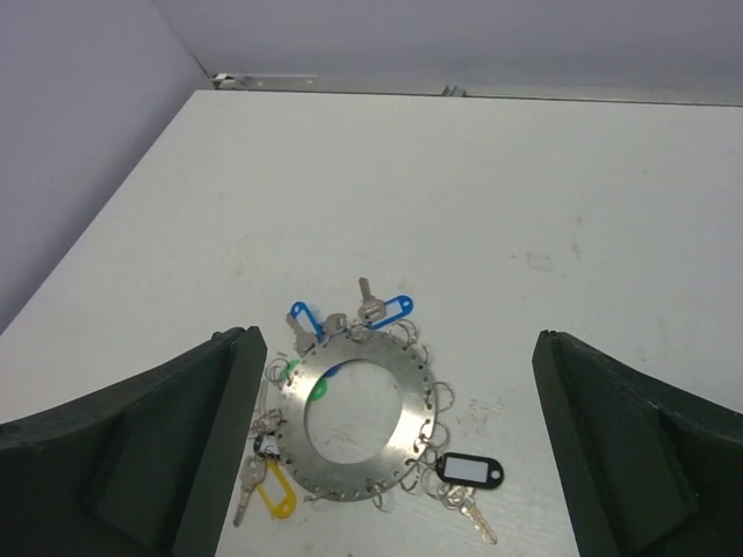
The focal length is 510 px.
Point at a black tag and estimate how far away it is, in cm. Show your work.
Position in the image: (467, 470)
Opposite edges: (435, 466), (503, 475)
Apparent span = √((503 - 435)² + (475 - 466)²) = 69 px
Physical span ≈ 4.9 cm
Depth = focal length × physical span / apparent span = 510 × 4.9 / 69 = 36.2 cm
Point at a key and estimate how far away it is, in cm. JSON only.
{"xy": [255, 467], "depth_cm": 41.2}
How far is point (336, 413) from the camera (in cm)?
41.9
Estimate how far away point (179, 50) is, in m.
0.765
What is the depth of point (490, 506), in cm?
34.6
